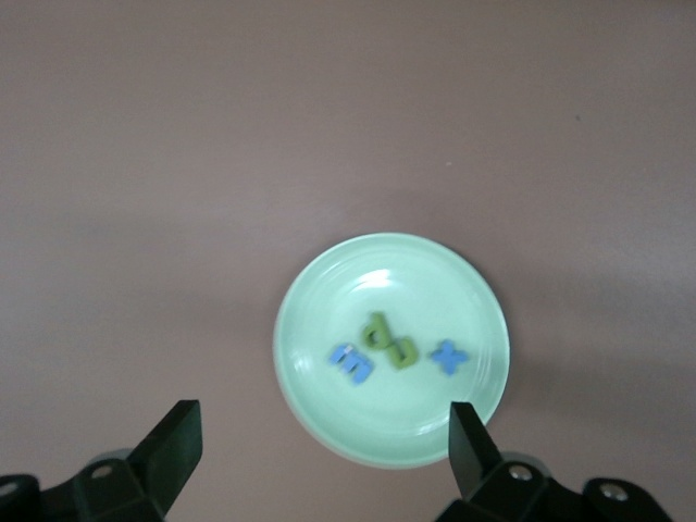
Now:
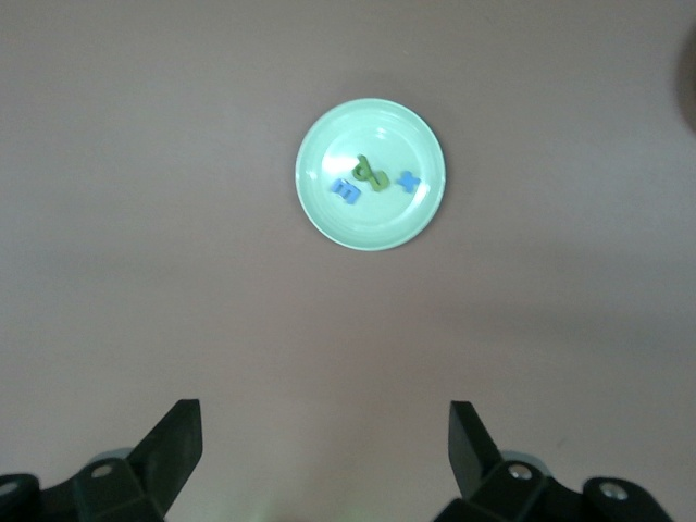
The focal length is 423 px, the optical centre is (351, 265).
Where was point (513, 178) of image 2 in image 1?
[624, 363]
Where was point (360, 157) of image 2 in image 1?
[376, 315]
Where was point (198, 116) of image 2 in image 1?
[153, 241]
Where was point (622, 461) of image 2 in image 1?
out of view
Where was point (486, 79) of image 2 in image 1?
[576, 207]
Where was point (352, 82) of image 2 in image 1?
[368, 203]
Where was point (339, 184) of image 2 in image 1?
[343, 352]
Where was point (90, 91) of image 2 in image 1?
[24, 202]
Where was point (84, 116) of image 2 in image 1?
[13, 233]
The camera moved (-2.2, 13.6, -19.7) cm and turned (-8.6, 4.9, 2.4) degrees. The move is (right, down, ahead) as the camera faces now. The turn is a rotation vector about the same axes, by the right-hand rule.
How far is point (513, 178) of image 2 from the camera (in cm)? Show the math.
In image 1: (624, 363)
Lens distortion: small
With the camera's turn undone = (624, 363) rotated by (8.6, -4.9, -2.4) degrees = (573, 285)
Shift in y = 285 - 178 = 107 px
Pixels from centre = 285 - 265 = 20 px
Depth = (focal length × move down - pixels from centre × move ahead) / shift = (423 × 13.6 - 20 × (-19.7)) / 107 = (5752.8 - (-394)) / 107 = 6146.8 / 107 = 57.4 cm
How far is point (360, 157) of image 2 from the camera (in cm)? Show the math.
In image 1: (376, 315)
Lens distortion: small
With the camera's turn undone = (376, 315) rotated by (8.6, -4.9, -2.4) degrees = (340, 251)
Shift in y = 251 - 157 = 94 px
Pixels from centre = 251 - 265 = -14 px
Depth = (focal length × move down - pixels from centre × move ahead) / shift = (423 × 13.6 - (-14) × (-19.7)) / 94 = (5752.8 - 275.8) / 94 = 5477 / 94 = 58.3 cm
